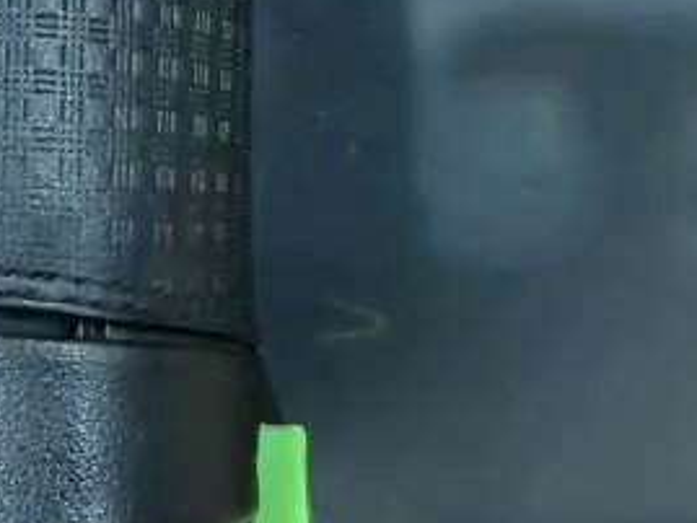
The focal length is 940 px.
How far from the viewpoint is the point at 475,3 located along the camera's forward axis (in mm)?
217

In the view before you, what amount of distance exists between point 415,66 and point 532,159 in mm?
36

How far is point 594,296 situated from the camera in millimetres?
230

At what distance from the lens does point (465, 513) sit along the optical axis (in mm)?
254

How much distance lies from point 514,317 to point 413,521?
0.218ft

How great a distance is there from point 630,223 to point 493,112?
0.04m

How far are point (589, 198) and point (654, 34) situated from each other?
42mm

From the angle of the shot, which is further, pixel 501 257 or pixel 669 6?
pixel 501 257

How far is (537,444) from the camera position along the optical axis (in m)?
0.24

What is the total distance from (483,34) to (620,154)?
43 millimetres

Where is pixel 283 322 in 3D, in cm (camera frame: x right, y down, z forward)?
(-1.7, 1.6, 25.2)

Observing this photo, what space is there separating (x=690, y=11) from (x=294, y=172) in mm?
106

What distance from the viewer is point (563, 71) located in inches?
8.55

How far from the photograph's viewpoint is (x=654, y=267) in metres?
0.23

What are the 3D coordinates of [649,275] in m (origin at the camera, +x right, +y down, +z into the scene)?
(0.075, 0.004, 0.226)

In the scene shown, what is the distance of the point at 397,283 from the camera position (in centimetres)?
24.2

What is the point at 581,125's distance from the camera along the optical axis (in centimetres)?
22.0

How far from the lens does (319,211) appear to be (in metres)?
0.24

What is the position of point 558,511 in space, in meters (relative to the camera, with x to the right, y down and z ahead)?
(0.058, 0.068, 0.247)
